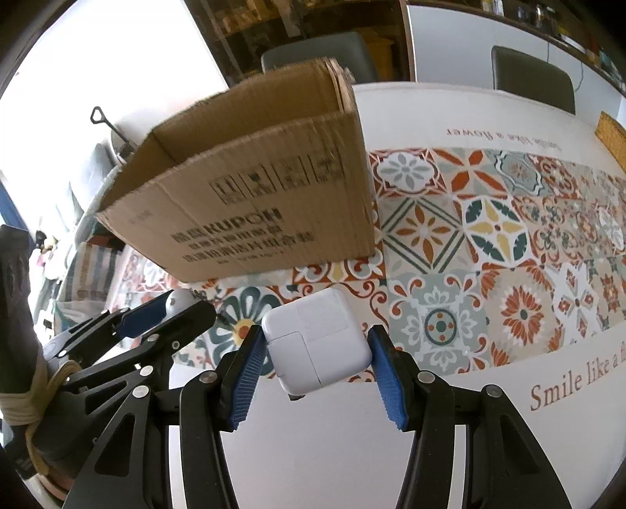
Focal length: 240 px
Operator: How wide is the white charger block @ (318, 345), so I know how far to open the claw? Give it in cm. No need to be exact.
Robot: 4 centimetres
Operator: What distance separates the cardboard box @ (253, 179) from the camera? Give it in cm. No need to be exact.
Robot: 13 centimetres
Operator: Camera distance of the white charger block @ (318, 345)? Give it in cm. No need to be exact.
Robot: 10 centimetres
